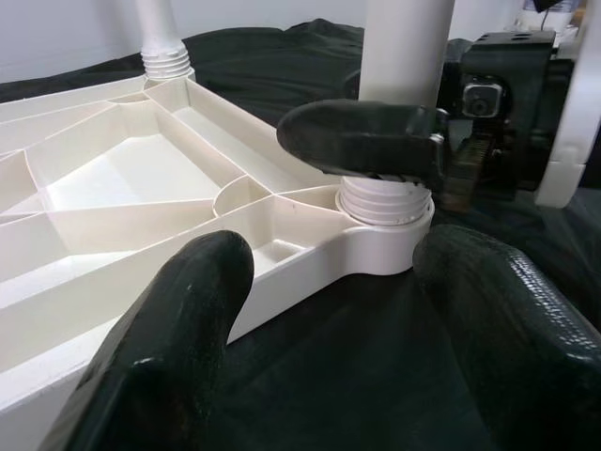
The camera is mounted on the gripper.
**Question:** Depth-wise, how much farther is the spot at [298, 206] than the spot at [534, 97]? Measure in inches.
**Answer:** 1.3 inches

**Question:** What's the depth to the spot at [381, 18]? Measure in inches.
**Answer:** 4.2 inches

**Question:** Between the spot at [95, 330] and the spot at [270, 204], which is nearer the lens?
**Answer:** the spot at [95, 330]

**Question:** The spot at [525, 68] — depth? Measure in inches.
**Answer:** 4.6 inches

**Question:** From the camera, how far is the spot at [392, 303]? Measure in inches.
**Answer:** 6.0 inches

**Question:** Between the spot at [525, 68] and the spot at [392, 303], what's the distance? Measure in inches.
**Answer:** 3.7 inches

